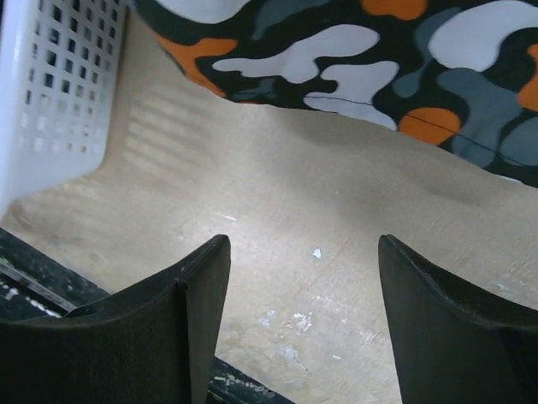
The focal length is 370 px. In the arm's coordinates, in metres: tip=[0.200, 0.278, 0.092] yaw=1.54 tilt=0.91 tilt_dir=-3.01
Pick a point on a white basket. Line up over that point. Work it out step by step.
White basket: at (22, 142)
Spot straight below the gripper: (332, 228)
Offset right in the picture ≈ -0.130 m
Offset up in the picture ≈ 0.043 m
Picture right, in the arm's axes = (cos(yaw), sin(yaw)) = (cos(1.54), sin(1.54)) = (0.031, 1.000)
Picture up, in the arm's axes = (-sin(yaw), cos(yaw)) = (-1.000, 0.031)
Move = offset right · picture right + offset up · picture up = -0.130 · (0.031, 1.000) + 0.043 · (-1.000, 0.031) = (-0.047, -0.129) m
Target = tip + move = (0.200, 0.278) + (-0.047, -0.129) = (0.153, 0.149) m
Length of the move = √((-0.047)² + (-0.129)²) = 0.137 m
Lined up before the move (within 0.02 m)? 0.137 ≥ 0.02, so no
